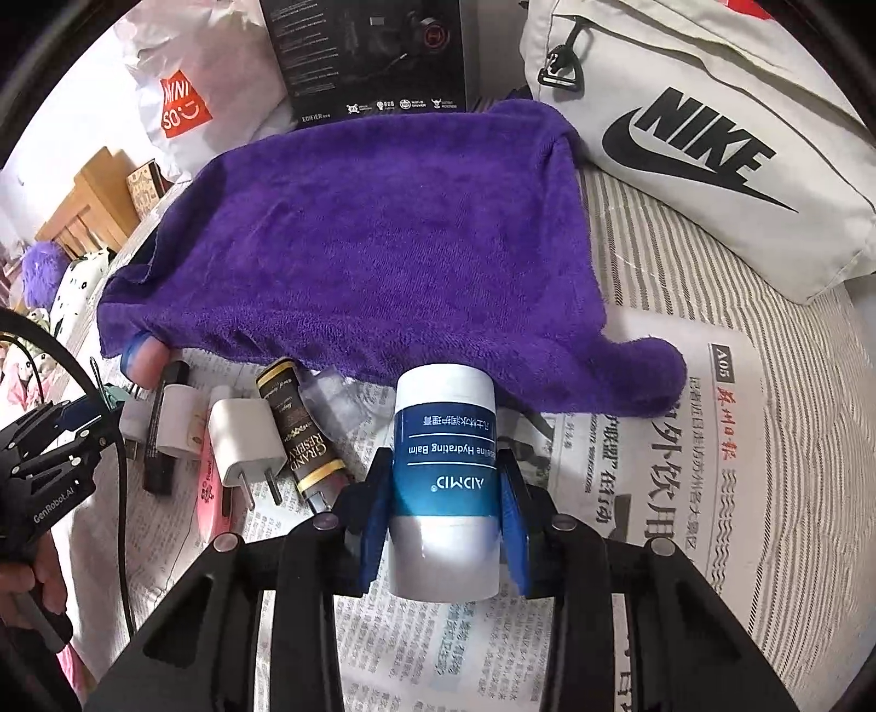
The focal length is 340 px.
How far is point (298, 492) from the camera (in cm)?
12.8
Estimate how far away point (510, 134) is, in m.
0.200
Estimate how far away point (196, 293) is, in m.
0.187
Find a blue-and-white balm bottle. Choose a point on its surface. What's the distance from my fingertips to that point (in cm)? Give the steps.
Where the fingertips would meet: pixel (447, 465), depth ≈ 12.9 cm
Blue-and-white balm bottle: pixel (445, 480), depth ≈ 8.9 cm
Ahead = object depth - fingertip depth = 8.9 - 12.9 = -4.0 cm
Right of the fingertips ≈ -0.1 cm
Down from the fingertips ≈ -0.7 cm
Straight-line distance = √(ahead² + right² + down²) = √((-4.0)² + (-0.1)² + (-0.7)²) = 4.1 cm
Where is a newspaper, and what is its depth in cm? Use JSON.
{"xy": [670, 475], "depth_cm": 11.4}
